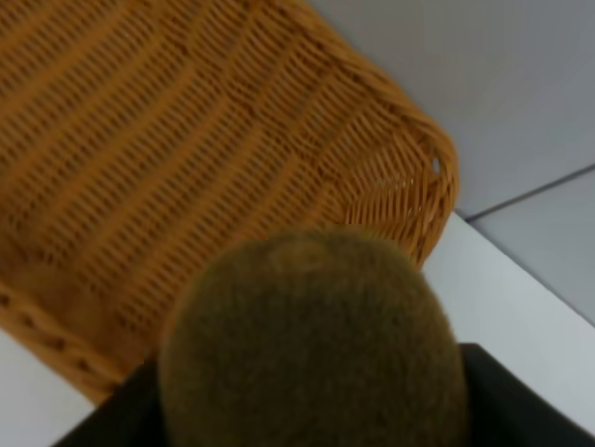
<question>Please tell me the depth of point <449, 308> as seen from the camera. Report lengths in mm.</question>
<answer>361 millimetres.</answer>
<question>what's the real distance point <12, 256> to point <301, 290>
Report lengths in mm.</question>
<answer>196 millimetres.</answer>
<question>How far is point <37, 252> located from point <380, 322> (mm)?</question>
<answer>221 millimetres.</answer>
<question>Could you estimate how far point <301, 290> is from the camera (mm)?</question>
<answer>90 millimetres.</answer>
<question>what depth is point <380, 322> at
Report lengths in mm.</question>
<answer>89 millimetres.</answer>
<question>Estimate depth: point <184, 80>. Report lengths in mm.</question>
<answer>322 millimetres.</answer>
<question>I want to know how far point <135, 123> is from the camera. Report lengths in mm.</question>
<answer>306 millimetres.</answer>
